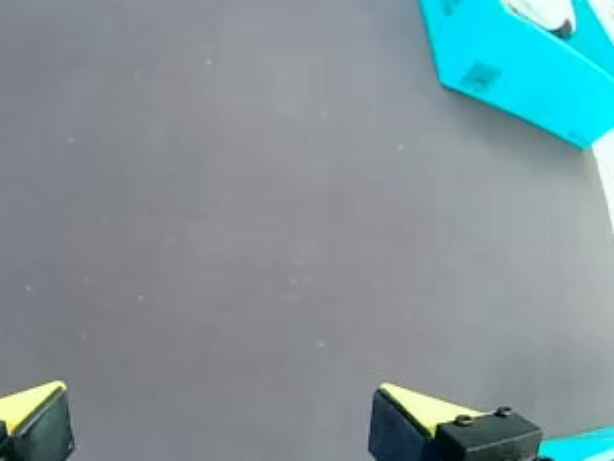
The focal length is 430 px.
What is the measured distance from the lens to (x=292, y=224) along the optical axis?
357 mm

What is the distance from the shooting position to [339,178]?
0.39 m

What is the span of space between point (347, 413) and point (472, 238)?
218mm

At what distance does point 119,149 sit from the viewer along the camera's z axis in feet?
1.09

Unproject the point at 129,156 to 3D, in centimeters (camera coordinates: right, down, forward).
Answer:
(-14.8, -6.4, 33.2)

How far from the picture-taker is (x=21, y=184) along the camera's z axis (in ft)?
0.96

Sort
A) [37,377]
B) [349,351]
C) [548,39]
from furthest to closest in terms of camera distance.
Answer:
[548,39]
[349,351]
[37,377]

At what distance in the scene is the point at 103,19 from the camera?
0.38 meters

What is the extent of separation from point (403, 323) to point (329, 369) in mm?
80

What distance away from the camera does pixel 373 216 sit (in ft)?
1.27

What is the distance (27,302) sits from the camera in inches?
10.36

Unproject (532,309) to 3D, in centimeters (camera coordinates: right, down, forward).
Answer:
(25.2, 8.2, 41.6)

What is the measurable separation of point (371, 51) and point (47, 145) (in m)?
0.37

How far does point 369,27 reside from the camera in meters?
0.49

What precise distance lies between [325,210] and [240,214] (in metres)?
0.07

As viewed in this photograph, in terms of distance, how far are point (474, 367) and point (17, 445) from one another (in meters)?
0.38

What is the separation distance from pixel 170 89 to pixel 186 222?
13.7 centimetres

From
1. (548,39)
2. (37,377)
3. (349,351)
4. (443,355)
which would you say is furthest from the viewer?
(548,39)

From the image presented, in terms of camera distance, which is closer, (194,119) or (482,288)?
(194,119)

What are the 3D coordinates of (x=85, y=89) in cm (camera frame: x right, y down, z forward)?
(-20.1, -13.5, 34.1)

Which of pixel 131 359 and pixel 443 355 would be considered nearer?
pixel 131 359

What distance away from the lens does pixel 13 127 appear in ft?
1.00
